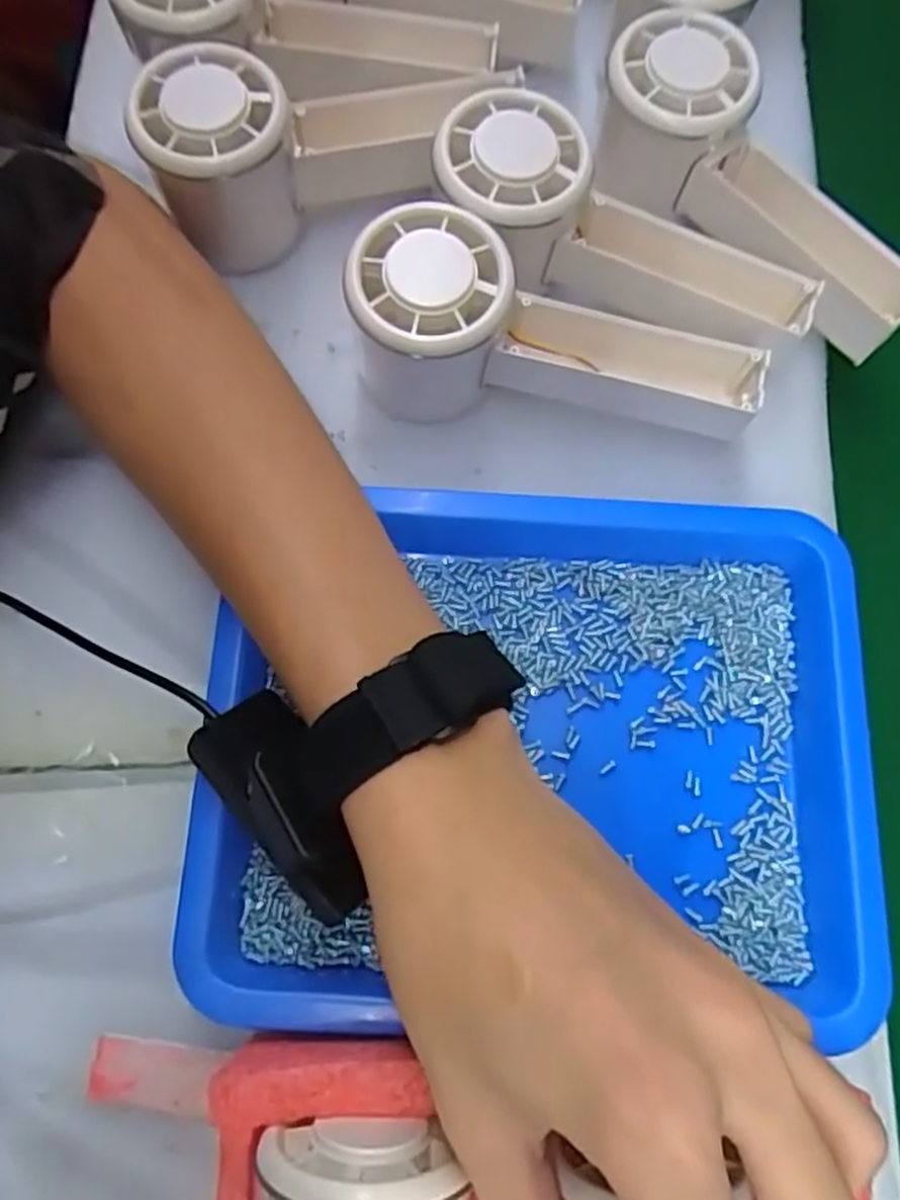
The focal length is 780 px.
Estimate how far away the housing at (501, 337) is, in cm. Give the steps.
Edge pixels: (356, 329), (768, 353)
Physical size ≈ 15.3 cm
Size in pixels = sqrt((768 - 356)^2 + (353 - 329)^2) = 413 px
Depth = focal length * physical size / size in pixels = 780 * 15.3 / 413 = 28.9 cm
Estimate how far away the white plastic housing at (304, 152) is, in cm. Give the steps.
Edge pixels: (162, 52), (517, 84)
Physical size ≈ 13.9 cm
Size in pixels = sqrt((517 - 162)^2 + (84 - 52)^2) = 356 px
Depth = focal length * physical size / size in pixels = 780 * 13.9 / 356 = 30.5 cm
